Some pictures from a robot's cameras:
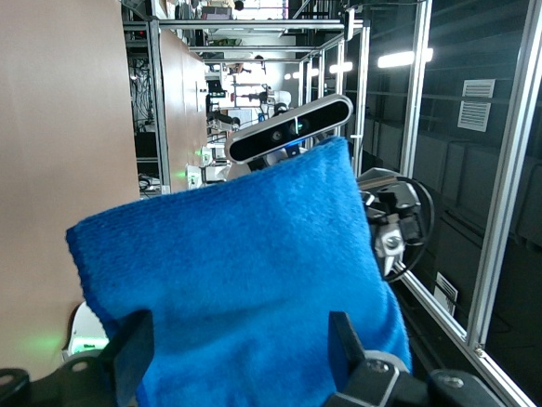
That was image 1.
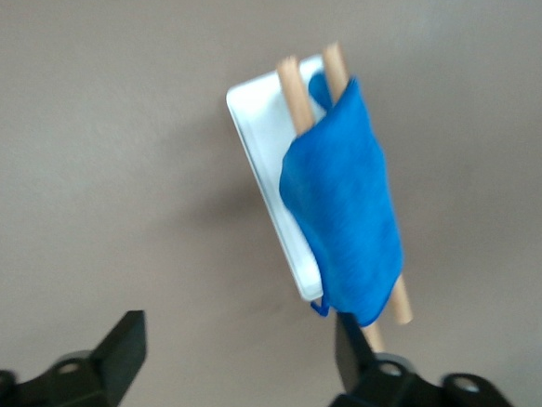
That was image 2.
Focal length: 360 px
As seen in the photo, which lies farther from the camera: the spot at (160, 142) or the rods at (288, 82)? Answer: As for the spot at (160, 142) and the rods at (288, 82), the farther away is the spot at (160, 142).
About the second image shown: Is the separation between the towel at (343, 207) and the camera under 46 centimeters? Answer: yes
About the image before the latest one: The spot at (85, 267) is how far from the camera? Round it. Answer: The distance from the camera to the spot at (85, 267) is 14 centimeters.
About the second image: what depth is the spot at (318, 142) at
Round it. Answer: Seen from the camera, the spot at (318, 142) lies at a depth of 23 centimeters.
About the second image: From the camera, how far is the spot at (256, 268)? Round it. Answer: Looking through the camera, the spot at (256, 268) is about 39 centimeters away.
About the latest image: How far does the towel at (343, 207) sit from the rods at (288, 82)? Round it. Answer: From the rods at (288, 82) to the towel at (343, 207) it is 9 centimeters.
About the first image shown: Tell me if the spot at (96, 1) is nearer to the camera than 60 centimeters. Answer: no
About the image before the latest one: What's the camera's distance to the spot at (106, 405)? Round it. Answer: The range from the camera to the spot at (106, 405) is 9 centimeters.
